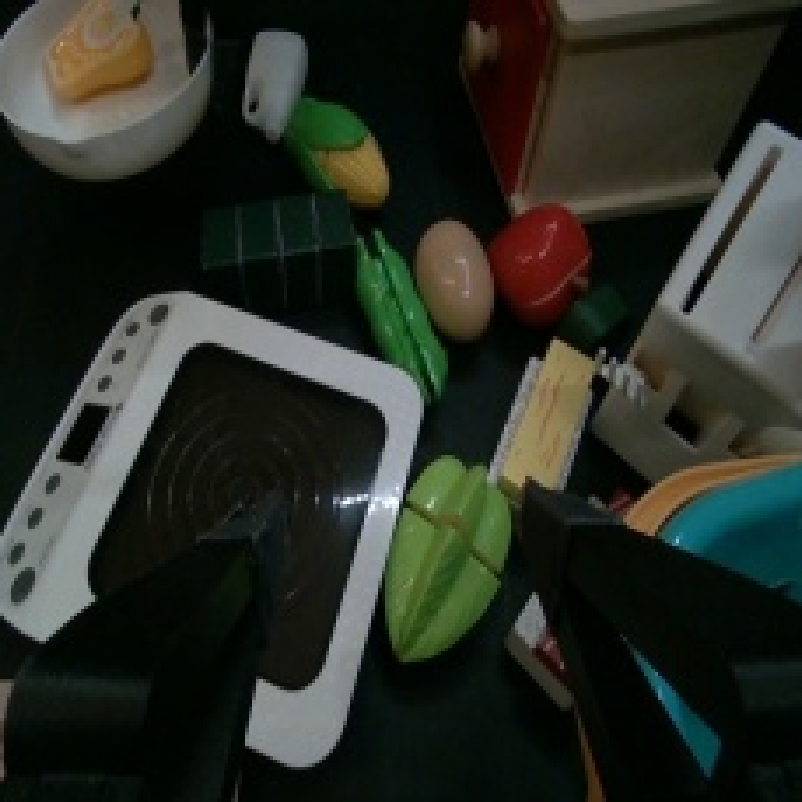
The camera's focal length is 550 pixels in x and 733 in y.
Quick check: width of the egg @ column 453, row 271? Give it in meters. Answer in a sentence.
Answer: The true width of the egg @ column 453, row 271 is 0.040 m.
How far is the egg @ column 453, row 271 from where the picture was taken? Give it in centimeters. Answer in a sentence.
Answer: In this image, the depth of the egg @ column 453, row 271 is roughly 32.4 cm.
